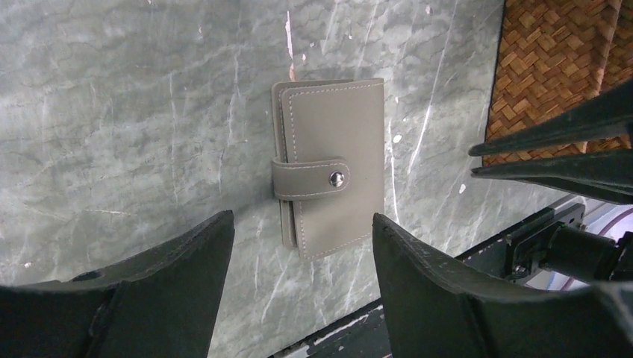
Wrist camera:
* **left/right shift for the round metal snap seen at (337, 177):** 18 mm to the right
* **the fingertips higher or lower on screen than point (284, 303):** higher
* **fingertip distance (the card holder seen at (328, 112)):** 63 mm
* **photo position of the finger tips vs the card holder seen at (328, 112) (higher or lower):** lower
